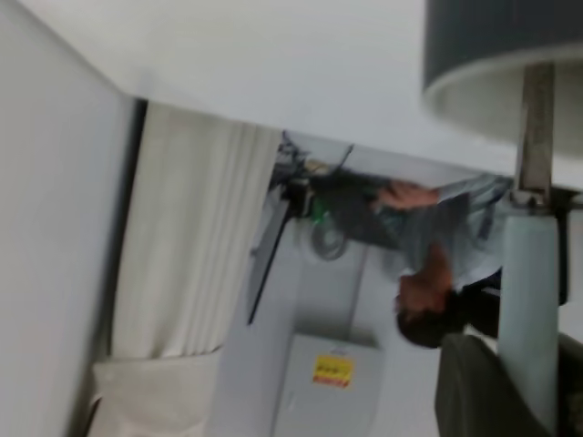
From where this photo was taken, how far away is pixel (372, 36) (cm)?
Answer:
About 33.6 centimetres.
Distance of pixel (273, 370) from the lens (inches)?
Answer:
About 126.1 inches from the camera.
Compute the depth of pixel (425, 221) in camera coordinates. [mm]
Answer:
About 1989 millimetres from the camera.
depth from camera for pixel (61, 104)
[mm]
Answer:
Somewhere near 516 millimetres.
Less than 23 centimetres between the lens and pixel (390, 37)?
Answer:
No
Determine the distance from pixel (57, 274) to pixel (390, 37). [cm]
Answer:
I'd say 43.7 centimetres.
